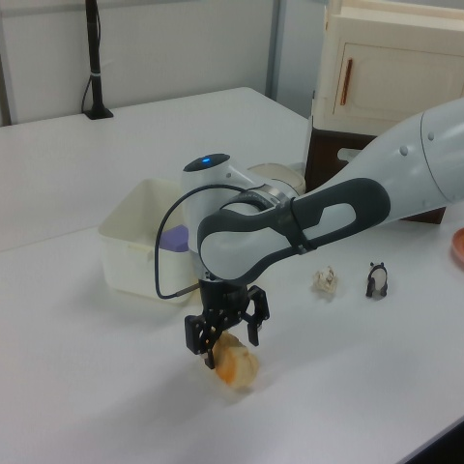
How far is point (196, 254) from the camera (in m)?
0.86
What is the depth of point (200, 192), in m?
0.81
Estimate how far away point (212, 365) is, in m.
0.95
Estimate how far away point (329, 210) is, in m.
0.66
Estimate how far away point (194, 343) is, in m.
0.91
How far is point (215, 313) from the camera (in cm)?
91.9
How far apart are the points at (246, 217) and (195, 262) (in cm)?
19.0
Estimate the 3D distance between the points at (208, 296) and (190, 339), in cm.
8.6
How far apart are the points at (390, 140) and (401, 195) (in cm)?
6.3
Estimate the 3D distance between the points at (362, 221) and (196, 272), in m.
0.32
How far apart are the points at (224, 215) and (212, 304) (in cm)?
22.3
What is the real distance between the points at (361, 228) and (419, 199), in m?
0.07
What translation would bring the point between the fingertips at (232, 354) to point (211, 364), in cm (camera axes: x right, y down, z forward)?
-3.3, 1.0, -3.5
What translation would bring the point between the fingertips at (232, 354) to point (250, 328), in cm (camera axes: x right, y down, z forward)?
3.1, -4.2, 0.7
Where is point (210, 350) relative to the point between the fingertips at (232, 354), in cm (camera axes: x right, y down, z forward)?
-3.3, -1.7, -5.0
